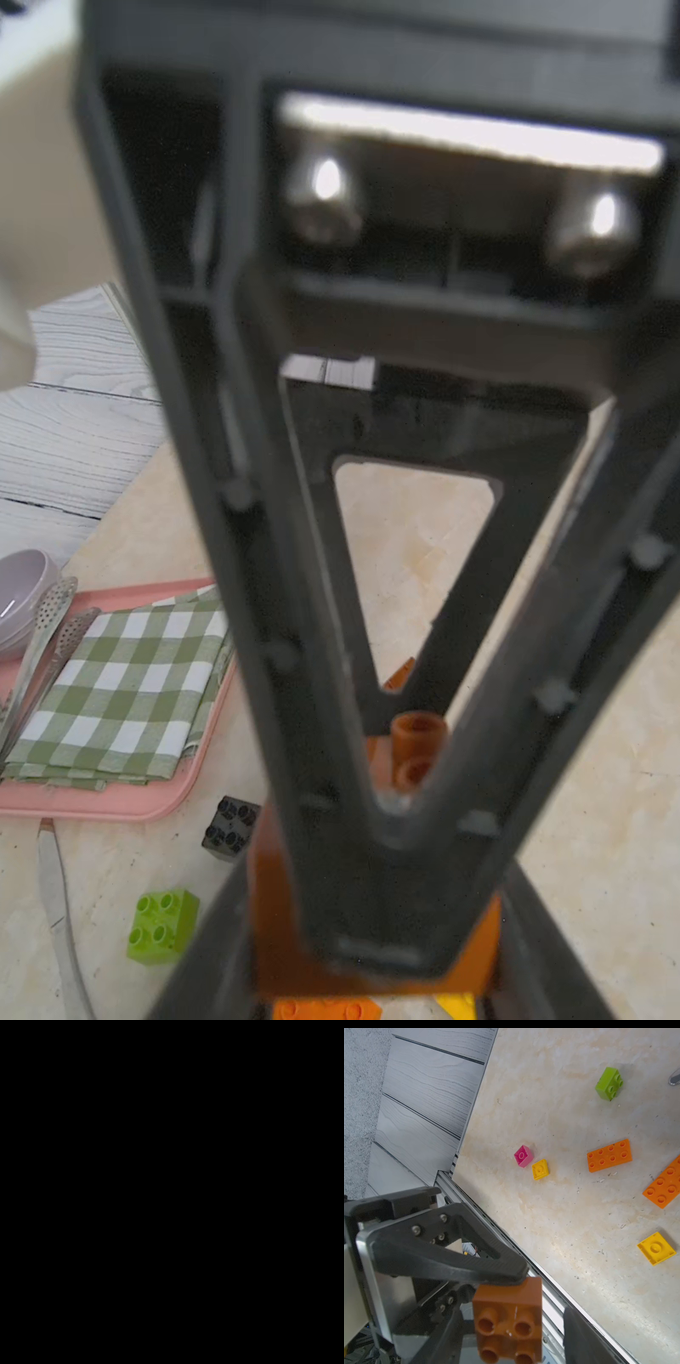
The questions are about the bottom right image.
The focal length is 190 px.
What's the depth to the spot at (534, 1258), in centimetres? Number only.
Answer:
39
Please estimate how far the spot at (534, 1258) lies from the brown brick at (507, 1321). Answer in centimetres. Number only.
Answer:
33
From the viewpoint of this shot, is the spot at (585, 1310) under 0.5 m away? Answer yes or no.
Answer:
Yes.
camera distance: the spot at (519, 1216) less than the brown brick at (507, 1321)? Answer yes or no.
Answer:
No.
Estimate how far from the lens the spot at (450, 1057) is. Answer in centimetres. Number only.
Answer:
55
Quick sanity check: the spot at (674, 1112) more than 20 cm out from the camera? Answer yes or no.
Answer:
Yes.
